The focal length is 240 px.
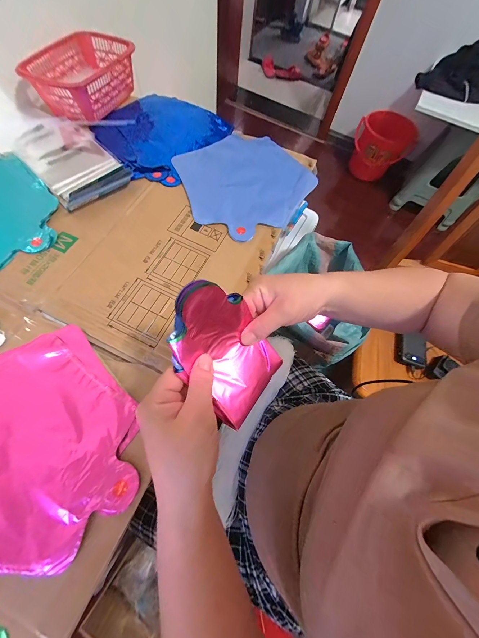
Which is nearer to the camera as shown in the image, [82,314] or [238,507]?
[82,314]

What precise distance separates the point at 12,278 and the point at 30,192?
0.523 ft

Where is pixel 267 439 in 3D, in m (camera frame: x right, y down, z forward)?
(0.046, 0.202, 0.414)

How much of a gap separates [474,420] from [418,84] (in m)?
1.770

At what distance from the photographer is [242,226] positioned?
412mm

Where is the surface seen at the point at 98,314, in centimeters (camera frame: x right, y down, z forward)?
(-19.6, -0.7, 33.5)

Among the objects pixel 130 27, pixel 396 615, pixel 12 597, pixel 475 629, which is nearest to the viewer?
pixel 475 629

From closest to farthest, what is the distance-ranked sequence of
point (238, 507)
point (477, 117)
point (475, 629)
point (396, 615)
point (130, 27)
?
1. point (475, 629)
2. point (396, 615)
3. point (238, 507)
4. point (130, 27)
5. point (477, 117)

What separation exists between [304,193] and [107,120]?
0.427 metres

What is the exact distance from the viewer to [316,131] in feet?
6.982

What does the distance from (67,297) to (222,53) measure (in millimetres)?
2465

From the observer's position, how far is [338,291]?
275mm

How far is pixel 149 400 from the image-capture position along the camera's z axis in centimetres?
20.2

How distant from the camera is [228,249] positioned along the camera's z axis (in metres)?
0.401

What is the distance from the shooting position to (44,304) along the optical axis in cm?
33.4

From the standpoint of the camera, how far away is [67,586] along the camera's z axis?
0.233 meters

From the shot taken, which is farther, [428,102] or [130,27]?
[428,102]

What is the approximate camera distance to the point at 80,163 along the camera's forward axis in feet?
1.404

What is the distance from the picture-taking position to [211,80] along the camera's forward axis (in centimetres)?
104.3

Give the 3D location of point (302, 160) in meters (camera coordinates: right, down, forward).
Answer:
(0.129, -0.328, 0.505)

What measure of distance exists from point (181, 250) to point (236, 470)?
0.394 m

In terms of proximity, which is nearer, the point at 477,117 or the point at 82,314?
the point at 82,314

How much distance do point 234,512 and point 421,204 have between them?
1.959 meters
